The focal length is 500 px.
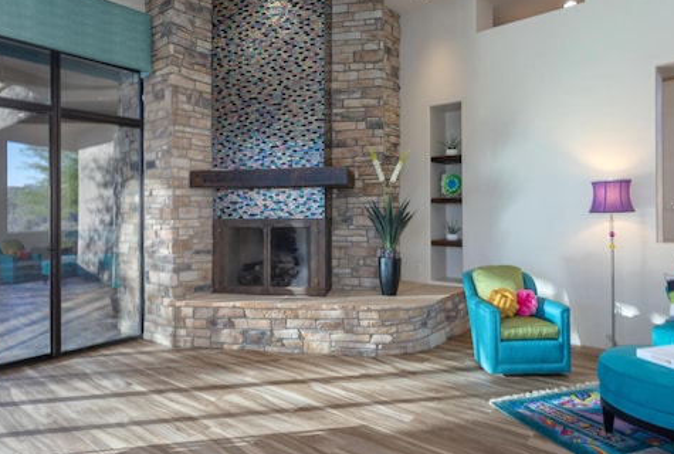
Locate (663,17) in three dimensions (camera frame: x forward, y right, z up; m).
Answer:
(4.78, 2.94, 1.89)

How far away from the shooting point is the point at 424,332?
5078 millimetres

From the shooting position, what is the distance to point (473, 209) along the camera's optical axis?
608cm

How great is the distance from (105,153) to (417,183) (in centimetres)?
362

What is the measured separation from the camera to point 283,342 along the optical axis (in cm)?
497

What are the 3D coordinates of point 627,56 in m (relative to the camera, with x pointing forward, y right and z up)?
(5.00, 2.75, 1.62)

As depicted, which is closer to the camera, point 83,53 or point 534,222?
point 83,53

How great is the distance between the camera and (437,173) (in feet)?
21.4

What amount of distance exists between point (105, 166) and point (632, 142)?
5217 mm

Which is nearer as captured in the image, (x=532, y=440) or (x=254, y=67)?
(x=532, y=440)

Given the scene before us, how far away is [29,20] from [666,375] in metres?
5.39

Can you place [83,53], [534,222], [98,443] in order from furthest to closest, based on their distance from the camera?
[534,222], [83,53], [98,443]

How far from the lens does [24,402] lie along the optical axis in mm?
3475

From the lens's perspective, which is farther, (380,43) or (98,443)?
(380,43)

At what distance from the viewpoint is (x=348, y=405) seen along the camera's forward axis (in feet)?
11.6

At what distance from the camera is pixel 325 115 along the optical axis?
5510 millimetres

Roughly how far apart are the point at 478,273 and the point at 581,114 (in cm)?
205

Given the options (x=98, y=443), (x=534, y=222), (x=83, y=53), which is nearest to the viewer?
(x=98, y=443)

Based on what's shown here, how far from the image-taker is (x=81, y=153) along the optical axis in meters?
4.91

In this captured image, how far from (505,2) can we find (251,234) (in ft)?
13.8

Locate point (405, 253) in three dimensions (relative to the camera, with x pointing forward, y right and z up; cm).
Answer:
(646, 86, -34)

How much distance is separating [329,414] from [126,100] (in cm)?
398

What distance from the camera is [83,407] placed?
3.40 m
